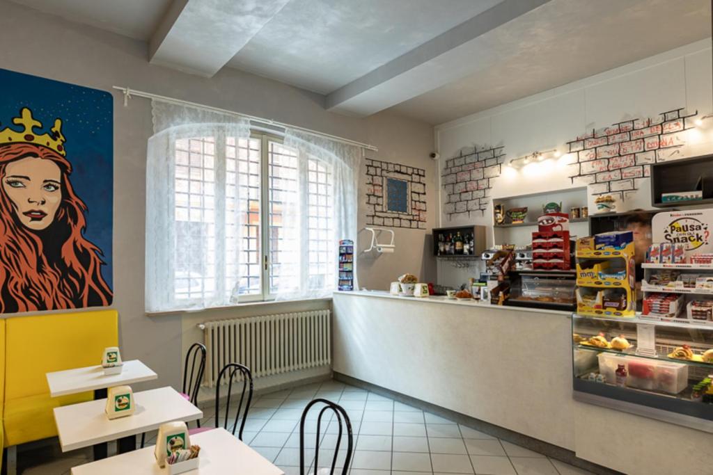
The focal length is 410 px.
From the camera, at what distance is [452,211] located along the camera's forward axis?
19.3ft

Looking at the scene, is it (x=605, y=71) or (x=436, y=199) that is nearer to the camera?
(x=605, y=71)

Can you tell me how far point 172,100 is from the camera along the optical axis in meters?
3.67

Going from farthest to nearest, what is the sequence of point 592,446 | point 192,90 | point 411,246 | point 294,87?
point 411,246 > point 294,87 > point 192,90 > point 592,446

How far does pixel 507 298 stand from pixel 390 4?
95.3 inches

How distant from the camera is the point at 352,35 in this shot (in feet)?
11.8

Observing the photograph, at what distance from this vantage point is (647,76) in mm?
4105

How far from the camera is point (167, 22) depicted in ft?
10.5

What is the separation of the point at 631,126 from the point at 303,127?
344 cm

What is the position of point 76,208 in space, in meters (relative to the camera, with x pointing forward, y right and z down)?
(3.23, -2.20, -0.23)

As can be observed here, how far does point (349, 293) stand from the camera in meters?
4.53

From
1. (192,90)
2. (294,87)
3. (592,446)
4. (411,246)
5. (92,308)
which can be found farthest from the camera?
(411,246)

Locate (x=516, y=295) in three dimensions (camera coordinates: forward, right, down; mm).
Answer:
(3127, 1217, 445)

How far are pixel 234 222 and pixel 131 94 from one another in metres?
1.40

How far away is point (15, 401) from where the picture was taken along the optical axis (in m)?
2.77

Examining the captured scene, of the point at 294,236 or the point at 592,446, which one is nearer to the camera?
the point at 592,446

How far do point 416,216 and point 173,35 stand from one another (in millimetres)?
3663

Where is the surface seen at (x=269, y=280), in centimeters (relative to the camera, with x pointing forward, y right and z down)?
(438, -93, 46)

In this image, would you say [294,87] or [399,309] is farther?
[294,87]

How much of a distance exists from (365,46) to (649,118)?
9.54ft

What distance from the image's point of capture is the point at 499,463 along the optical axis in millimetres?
2771

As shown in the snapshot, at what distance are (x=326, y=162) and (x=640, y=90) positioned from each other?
11.0ft

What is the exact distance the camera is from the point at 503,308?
3.05 m
